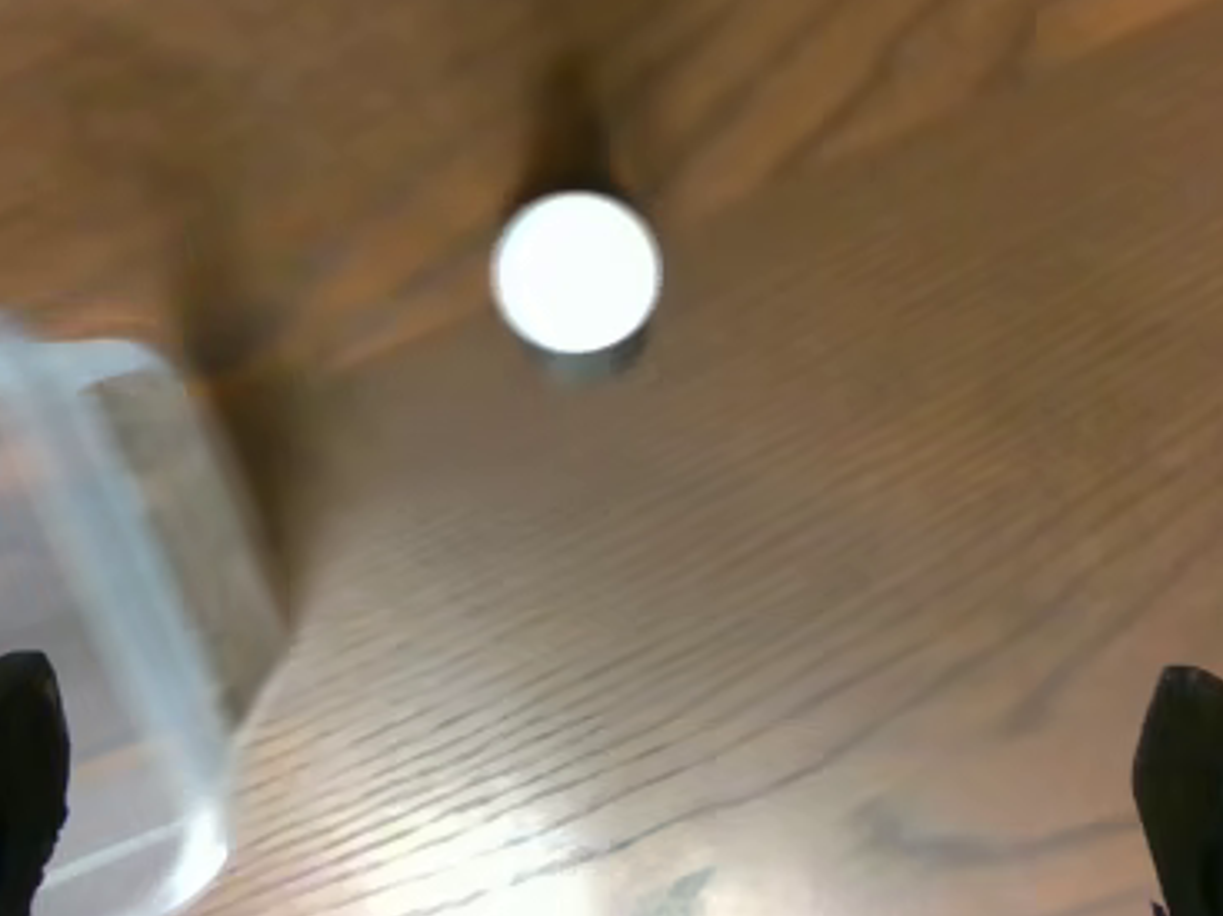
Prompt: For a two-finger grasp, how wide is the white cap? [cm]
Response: 3 centimetres

